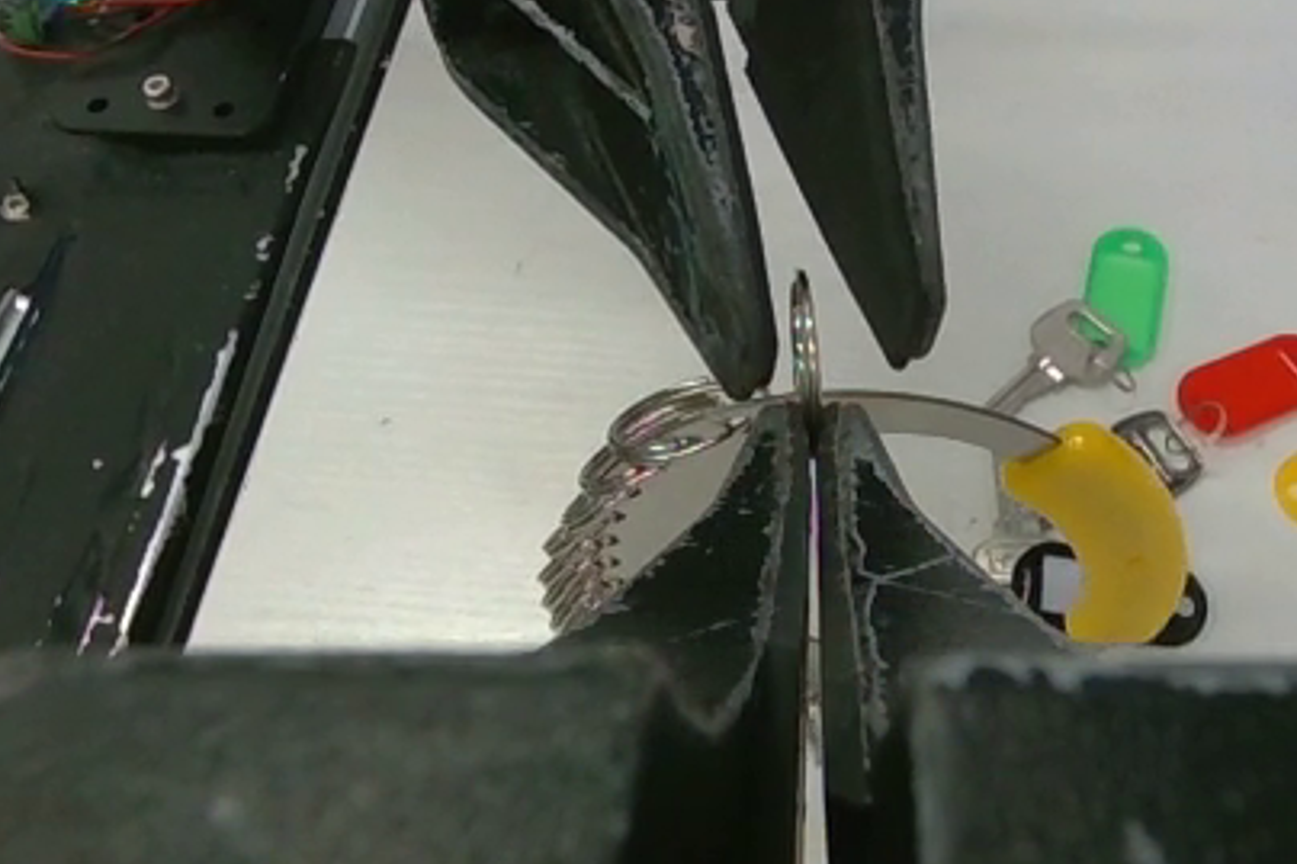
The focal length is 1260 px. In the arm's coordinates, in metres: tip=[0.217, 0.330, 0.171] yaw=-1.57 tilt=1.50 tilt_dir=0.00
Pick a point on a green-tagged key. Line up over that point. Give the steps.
Green-tagged key: at (1131, 264)
Going straight down, the gripper lands at: (800, 777)
Gap right in the image ≈ 0.093 m
Gap up in the image ≈ 0.141 m
Image right, in the arm's axes = (cos(yaw), sin(yaw)) = (cos(-1.57), sin(-1.57)) = (0.001, -1.000)
Image up, in the arm's axes = (-sin(yaw), cos(yaw)) = (1.000, 0.001)
Move = gap right · image right + gap up · image up = 0.093 · (0.001, -1.000) + 0.141 · (1.000, 0.001) = (0.141, -0.093) m
Goal = tip + move = (0.217, 0.330) + (0.141, -0.093) = (0.358, 0.237) m
Distance to move = √(0.141² + (-0.093)²) = 0.169 m
Lined up before moving (within 0.02 m)? 0.169 ≥ 0.02, so no
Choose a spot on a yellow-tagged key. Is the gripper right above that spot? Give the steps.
Yellow-tagged key: at (1096, 489)
Going straight down, the gripper lands at: (800, 777)
Gap right in the image ≈ 0.040 m
Gap up in the image ≈ 0.007 m
Image right, in the arm's axes = (cos(yaw), sin(yaw)) = (cos(-1.57), sin(-1.57)) = (0.001, -1.000)
Image up, in the arm's axes = (-sin(yaw), cos(yaw)) = (1.000, 0.001)
Move = gap right · image right + gap up · image up = 0.040 · (0.001, -1.000) + 0.007 · (1.000, 0.001) = (0.007, -0.040) m
Goal = tip + move = (0.217, 0.330) + (0.007, -0.040) = (0.224, 0.290) m
Distance to move = √(0.007² + (-0.040)²) = 0.041 m
Lined up (within 0.02 m)? 0.041 ≥ 0.02, so no
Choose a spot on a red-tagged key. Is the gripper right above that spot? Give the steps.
Red-tagged key: at (1266, 380)
Going straight down, the gripper lands at: (800, 777)
Gap right in the image ≈ 0.125 m
Gap up in the image ≈ 0.102 m
Image right, in the arm's axes = (cos(yaw), sin(yaw)) = (cos(-1.57), sin(-1.57)) = (0.001, -1.000)
Image up, in the arm's axes = (-sin(yaw), cos(yaw)) = (1.000, 0.001)
Move = gap right · image right + gap up · image up = 0.125 · (0.001, -1.000) + 0.102 · (1.000, 0.001) = (0.102, -0.125) m
Goal = tip + move = (0.217, 0.330) + (0.102, -0.125) = (0.319, 0.205) m
Distance to move = √(0.102² + (-0.125)²) = 0.161 m
Lined up (within 0.02 m)? 0.161 ≥ 0.02, so no
